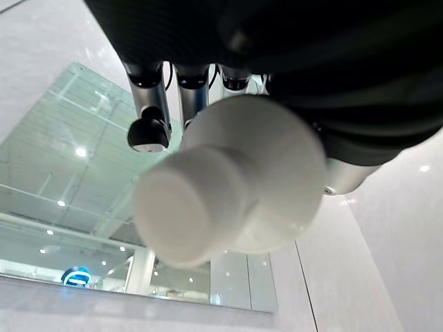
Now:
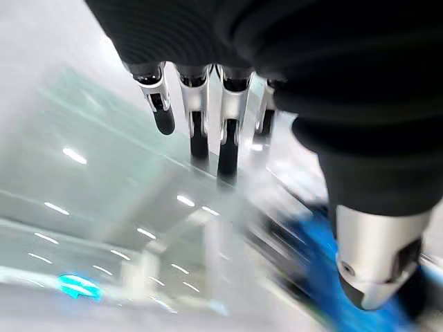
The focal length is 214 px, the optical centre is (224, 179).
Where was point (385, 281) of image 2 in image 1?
moved
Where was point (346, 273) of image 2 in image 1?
moved
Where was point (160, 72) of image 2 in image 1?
on the gripper
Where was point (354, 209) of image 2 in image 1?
moved
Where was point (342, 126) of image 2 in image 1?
on the gripper
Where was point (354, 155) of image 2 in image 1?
on the gripper
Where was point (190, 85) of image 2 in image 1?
on the gripper
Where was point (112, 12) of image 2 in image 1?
on the gripper
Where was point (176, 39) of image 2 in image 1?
on the gripper
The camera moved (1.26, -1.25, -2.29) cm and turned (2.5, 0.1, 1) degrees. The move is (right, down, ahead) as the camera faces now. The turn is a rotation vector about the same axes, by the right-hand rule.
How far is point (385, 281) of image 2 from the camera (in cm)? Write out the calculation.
In image 1: it moved, so can't triangulate
Depth: about 12.3 cm
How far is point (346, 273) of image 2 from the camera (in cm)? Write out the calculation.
In image 1: it moved, so can't triangulate
Depth: about 13.2 cm
